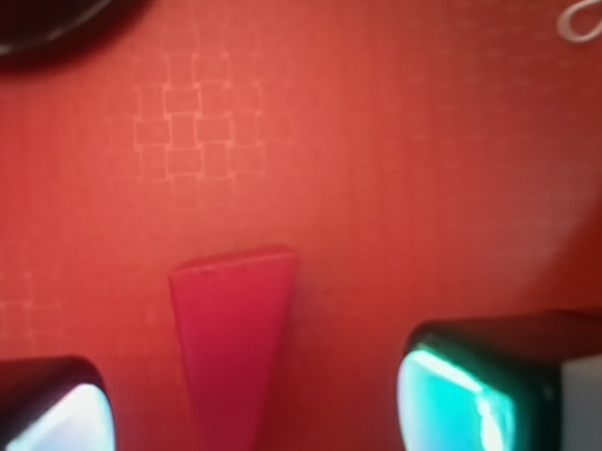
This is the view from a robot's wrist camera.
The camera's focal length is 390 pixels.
Range to the wedge near (x=229, y=356)?
About 7.7 cm
Find the distance between point (x=422, y=134) and the camera.
About 11.3 cm
Is point (x=452, y=310) at less than 20 cm from the camera?
Yes
please estimate depth for point (x=390, y=0)
About 11.5 cm
Can you tell how far point (x=493, y=170) is from the camera?
About 11.5 cm
Is distance camera to point (x=266, y=61) smaller than 21 cm?
Yes
So how far is the wedge near (x=229, y=356) from point (x=390, y=0)?
About 10.7 cm
